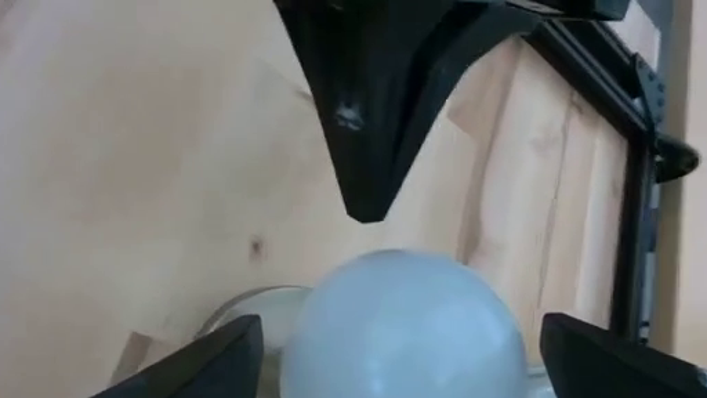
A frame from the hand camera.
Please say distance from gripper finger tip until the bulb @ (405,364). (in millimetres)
15mm

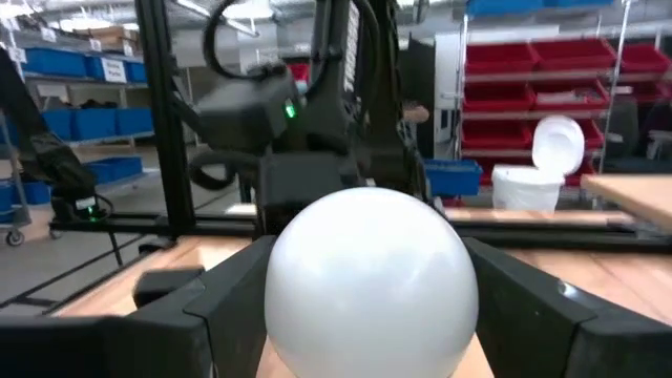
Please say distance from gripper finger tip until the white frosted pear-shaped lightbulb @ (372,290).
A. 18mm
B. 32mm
B. 32mm

